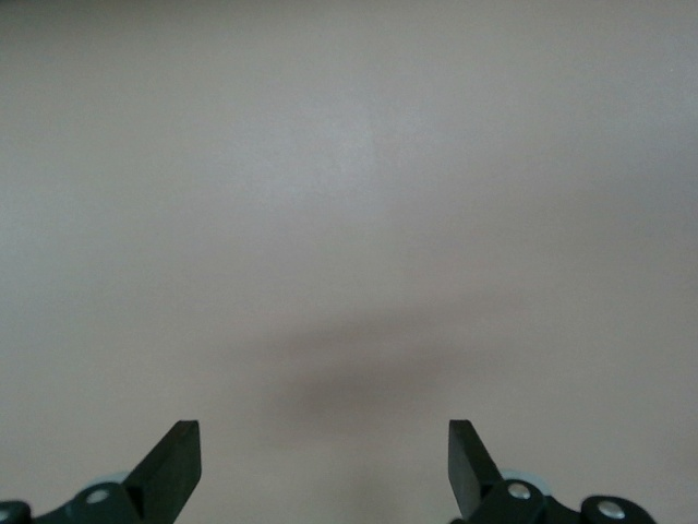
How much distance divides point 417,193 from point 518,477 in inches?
17.55

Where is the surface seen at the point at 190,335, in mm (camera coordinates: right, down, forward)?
(-231, 98, 602)

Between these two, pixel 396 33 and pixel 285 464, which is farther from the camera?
pixel 285 464

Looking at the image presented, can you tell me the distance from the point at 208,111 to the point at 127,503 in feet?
1.814

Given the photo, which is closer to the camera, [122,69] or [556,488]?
[122,69]

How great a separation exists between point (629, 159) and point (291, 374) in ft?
1.829

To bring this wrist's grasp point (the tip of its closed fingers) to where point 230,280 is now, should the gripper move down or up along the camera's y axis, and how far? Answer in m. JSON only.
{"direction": "up", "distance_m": 0.044}

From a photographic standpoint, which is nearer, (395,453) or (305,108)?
(305,108)

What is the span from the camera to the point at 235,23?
55.3 cm

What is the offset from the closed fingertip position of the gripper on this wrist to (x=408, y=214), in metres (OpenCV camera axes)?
(0.087, -0.134, 0.418)

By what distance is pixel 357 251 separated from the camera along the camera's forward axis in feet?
1.931

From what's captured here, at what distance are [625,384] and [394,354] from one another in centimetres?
34.1

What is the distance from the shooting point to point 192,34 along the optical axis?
21.83 inches

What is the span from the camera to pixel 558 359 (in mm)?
606

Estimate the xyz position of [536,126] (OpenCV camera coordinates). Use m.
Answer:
(0.249, -0.190, 0.569)

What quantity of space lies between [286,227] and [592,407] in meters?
0.515

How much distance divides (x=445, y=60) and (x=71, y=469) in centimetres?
79.4

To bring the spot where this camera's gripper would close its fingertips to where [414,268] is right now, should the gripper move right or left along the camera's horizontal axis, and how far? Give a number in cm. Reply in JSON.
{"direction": "right", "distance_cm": 9.8}

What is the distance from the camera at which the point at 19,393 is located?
611 millimetres

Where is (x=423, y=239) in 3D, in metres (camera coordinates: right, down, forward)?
(0.099, -0.038, 0.586)

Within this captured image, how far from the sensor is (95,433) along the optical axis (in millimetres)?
619

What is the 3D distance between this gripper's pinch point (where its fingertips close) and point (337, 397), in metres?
0.466

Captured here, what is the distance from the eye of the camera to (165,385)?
0.610 metres

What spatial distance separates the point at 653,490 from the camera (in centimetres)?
62.7

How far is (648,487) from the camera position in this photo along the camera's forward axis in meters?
0.627
